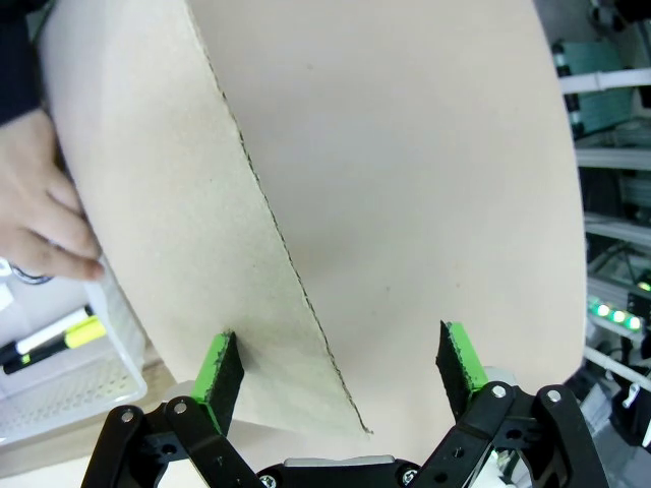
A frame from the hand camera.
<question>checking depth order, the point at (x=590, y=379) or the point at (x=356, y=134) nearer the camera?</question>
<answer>Of the point at (x=590, y=379) and the point at (x=356, y=134), the one in front from the camera's view is the point at (x=356, y=134).</answer>
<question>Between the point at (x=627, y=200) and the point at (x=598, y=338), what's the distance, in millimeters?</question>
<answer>From the point at (x=627, y=200) to the point at (x=598, y=338) it is 827 mm.</answer>
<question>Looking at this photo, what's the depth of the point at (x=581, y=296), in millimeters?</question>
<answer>The distance from the camera to the point at (x=581, y=296) is 430 mm.</answer>
